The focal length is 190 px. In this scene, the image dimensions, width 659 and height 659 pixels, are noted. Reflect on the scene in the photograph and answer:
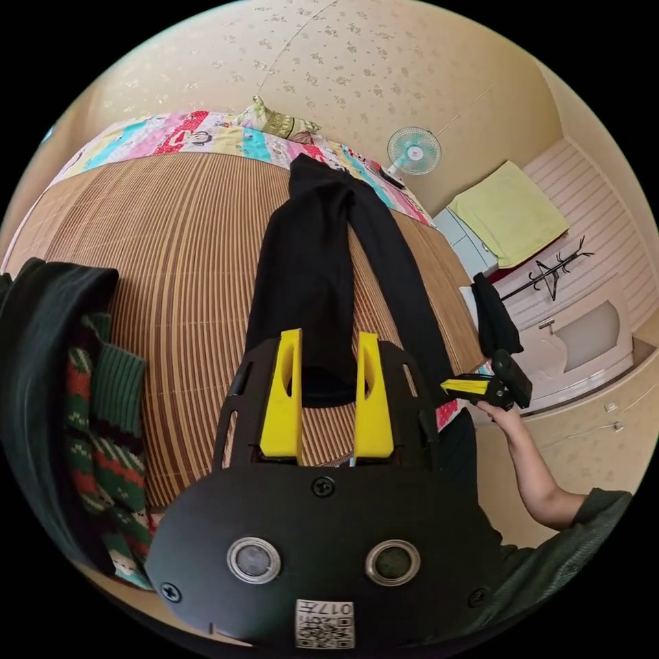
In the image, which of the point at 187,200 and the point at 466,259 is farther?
the point at 466,259

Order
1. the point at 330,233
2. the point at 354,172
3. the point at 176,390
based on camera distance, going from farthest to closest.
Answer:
the point at 354,172, the point at 330,233, the point at 176,390

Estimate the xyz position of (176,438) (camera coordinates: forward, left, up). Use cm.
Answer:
(19.5, 21.5, -14.0)

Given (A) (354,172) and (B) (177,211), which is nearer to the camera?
(B) (177,211)

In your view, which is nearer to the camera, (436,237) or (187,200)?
(187,200)

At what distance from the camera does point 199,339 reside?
0.860 feet

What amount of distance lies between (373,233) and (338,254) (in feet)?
0.735

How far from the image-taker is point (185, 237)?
0.980ft

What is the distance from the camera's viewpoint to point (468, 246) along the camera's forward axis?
5.510 ft

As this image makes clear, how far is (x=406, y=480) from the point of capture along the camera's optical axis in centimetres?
4.7

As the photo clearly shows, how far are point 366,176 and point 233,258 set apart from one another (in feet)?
3.672

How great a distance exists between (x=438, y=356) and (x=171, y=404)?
65.5cm

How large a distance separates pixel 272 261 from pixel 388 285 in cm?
34.3

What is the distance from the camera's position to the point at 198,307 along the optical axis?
0.907 feet

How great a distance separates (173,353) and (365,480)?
312 millimetres

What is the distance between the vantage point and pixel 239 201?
405mm

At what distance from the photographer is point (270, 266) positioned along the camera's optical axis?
14.29 inches

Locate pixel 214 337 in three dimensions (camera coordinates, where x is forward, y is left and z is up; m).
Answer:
(0.274, 0.186, 0.000)

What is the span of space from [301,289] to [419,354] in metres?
0.360

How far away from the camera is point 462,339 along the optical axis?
0.715m

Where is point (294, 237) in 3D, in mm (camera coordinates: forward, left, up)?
(423, 89, 238)

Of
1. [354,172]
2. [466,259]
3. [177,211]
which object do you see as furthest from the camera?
[466,259]

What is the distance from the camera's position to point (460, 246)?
175.4cm
